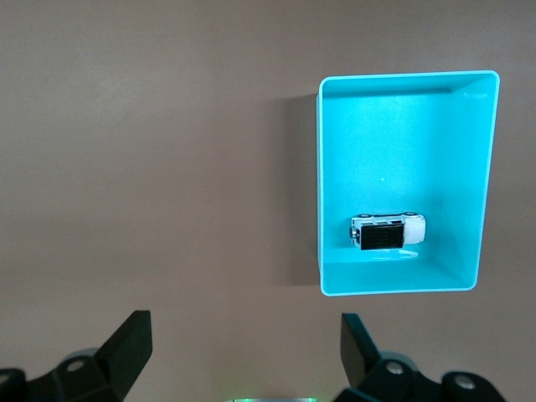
To line the gripper up with the bin at (403, 287), it needs to move 22.1 cm to the right.
Depth-wise, along the approach, the bin at (403, 287) lies in front of the fingers by 32.5 cm.
